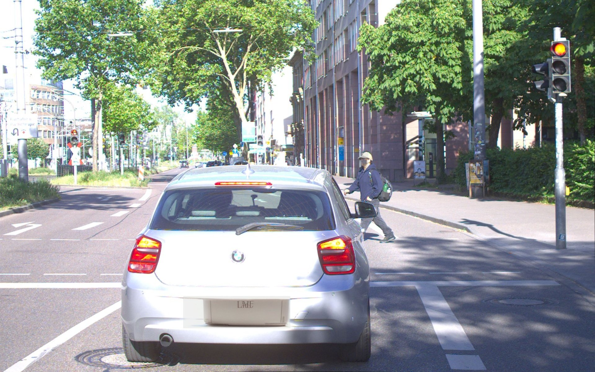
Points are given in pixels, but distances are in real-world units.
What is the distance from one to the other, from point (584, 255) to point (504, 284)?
3.83 meters

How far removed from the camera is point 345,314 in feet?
22.9

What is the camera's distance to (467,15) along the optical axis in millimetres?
37161

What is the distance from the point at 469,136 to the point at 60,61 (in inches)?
971

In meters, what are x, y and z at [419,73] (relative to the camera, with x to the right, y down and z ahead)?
(4.40, -3.85, 37.61)

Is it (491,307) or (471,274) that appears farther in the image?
(471,274)

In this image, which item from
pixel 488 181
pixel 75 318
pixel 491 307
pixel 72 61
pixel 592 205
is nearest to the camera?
pixel 75 318

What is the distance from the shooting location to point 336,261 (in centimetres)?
704

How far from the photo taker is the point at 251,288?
743cm

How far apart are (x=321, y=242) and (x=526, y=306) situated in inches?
177

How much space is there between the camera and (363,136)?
73.0m

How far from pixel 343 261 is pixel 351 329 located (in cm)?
45

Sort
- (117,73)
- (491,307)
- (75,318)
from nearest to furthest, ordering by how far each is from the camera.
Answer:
1. (75,318)
2. (491,307)
3. (117,73)

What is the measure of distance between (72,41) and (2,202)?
31.2 m

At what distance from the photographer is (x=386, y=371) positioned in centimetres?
744

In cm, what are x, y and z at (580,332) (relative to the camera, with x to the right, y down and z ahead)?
(245, 128, 911)

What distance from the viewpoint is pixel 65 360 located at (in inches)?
307

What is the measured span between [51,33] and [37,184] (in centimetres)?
2627

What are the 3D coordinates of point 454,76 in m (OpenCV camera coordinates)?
(5.59, -3.70, 37.43)

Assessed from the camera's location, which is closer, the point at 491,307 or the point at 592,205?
the point at 491,307

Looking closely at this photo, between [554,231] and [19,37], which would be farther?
[19,37]

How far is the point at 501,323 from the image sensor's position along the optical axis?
961 centimetres

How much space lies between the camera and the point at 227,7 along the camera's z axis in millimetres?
78081
